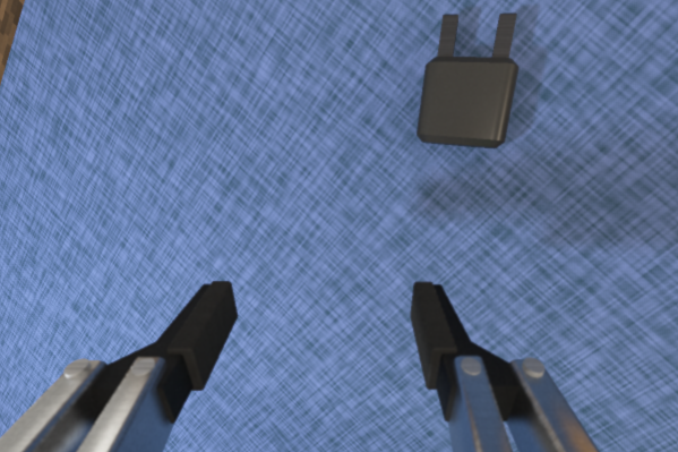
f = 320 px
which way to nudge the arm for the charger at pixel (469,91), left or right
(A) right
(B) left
(A)
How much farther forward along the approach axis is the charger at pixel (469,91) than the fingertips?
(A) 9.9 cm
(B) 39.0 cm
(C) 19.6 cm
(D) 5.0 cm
(D)
